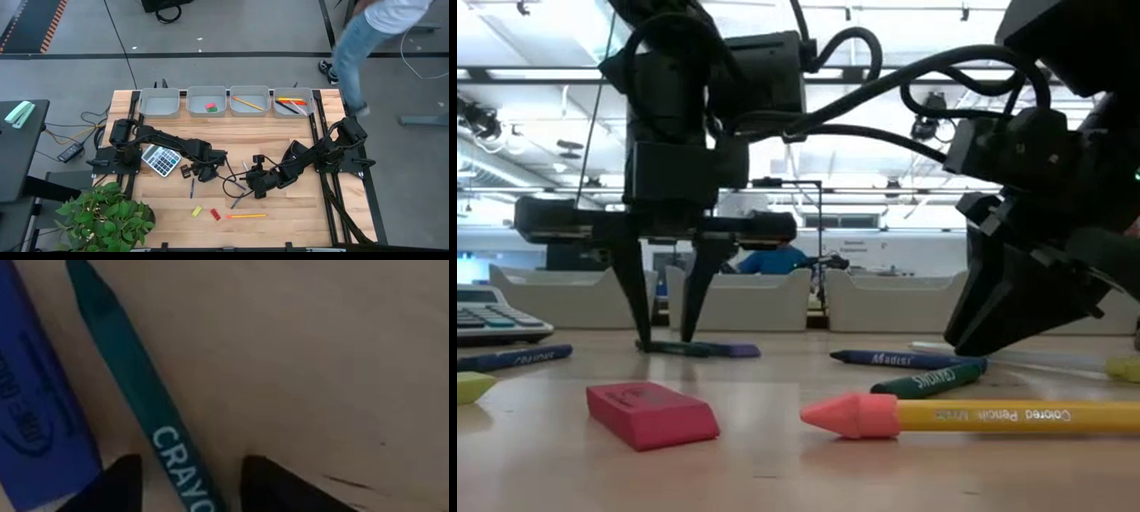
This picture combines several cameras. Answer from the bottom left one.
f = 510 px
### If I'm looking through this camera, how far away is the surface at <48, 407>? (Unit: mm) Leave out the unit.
98

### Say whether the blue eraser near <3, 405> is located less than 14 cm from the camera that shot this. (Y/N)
Y

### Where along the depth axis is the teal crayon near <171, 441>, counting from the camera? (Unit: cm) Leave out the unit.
10.4

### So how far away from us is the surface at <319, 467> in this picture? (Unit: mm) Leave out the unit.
114

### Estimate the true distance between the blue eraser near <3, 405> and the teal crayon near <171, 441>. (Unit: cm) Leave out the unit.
3.5

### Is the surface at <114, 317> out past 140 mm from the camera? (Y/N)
N

